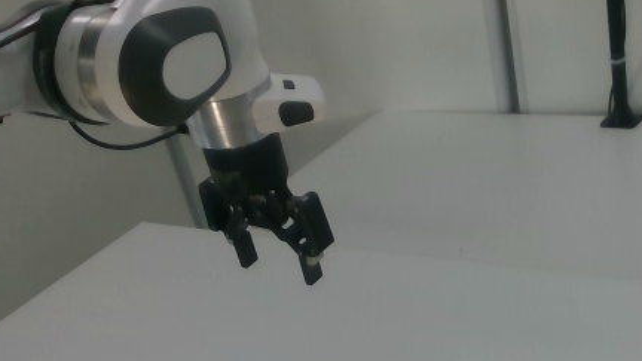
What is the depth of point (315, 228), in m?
0.892
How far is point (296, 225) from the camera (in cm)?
91.5
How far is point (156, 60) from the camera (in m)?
0.706
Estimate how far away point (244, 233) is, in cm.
97.5
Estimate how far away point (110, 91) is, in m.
0.714
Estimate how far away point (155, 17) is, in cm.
71.5
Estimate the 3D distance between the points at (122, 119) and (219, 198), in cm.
20.9
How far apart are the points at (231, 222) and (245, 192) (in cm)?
7.7
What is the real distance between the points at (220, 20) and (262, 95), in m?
0.079
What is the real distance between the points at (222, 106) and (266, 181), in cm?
9.0
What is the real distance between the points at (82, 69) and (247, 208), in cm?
23.7
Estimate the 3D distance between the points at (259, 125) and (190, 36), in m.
0.125
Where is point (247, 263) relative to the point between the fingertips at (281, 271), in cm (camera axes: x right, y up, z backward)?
-4.0, 0.9, -1.6
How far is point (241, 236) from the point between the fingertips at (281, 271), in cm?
5.7
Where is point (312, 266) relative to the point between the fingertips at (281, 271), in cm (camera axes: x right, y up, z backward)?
4.0, 0.3, 4.6
